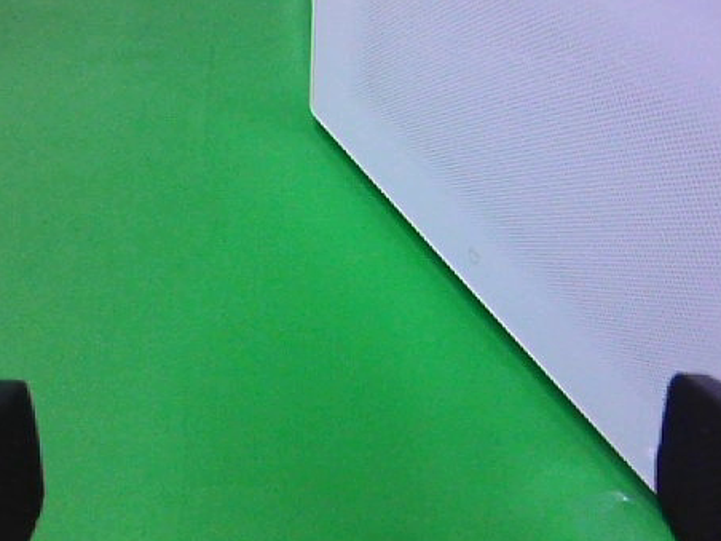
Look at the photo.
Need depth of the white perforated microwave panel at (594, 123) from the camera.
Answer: 324 mm
